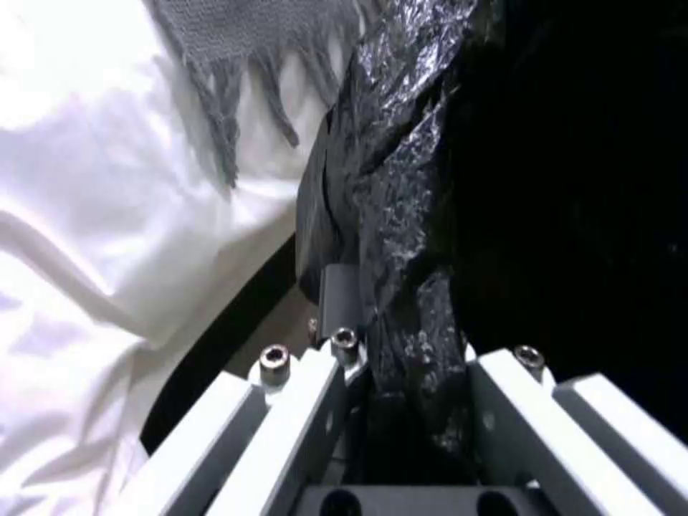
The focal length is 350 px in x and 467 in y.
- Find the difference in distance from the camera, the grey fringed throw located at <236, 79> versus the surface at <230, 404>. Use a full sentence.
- Compared with the surface at <230, 404>, the grey fringed throw located at <236, 79> is farther from the lens by 27.9 cm.
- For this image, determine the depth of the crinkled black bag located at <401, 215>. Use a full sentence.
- Measured from the camera, the crinkled black bag located at <401, 215> is 9.5 cm away.
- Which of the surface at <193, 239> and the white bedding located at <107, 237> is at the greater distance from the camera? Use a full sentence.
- For the surface at <193, 239> versus the white bedding located at <107, 237>, the deeper object is the surface at <193, 239>.
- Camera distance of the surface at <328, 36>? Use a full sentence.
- The surface at <328, 36> lies at roughly 43.9 cm from the camera.
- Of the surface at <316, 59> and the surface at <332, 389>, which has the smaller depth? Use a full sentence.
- In the comparison between the surface at <316, 59> and the surface at <332, 389>, the closer to the camera is the surface at <332, 389>.
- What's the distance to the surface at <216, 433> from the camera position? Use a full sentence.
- The camera sees the surface at <216, 433> at a depth of 7.2 cm.
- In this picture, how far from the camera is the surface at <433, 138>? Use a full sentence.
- The distance between the lens and the surface at <433, 138> is 9.7 cm.
